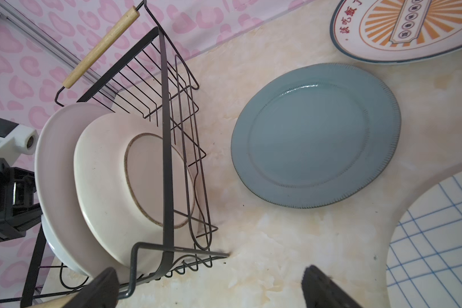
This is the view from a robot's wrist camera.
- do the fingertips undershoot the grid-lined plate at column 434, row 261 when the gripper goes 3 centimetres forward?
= Yes
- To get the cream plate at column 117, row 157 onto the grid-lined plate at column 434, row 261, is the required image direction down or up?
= down
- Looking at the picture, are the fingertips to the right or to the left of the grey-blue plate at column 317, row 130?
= left
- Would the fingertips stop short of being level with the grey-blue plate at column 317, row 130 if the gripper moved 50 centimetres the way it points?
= No
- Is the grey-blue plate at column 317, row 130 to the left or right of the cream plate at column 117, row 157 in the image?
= right
